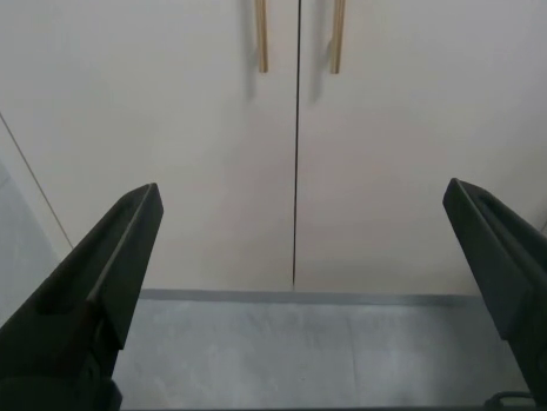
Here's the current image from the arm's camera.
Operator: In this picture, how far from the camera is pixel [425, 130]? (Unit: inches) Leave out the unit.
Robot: 19.1
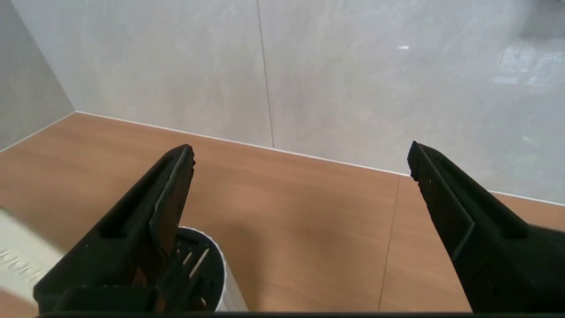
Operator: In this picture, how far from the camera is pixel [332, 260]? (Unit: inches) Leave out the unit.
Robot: 19.7
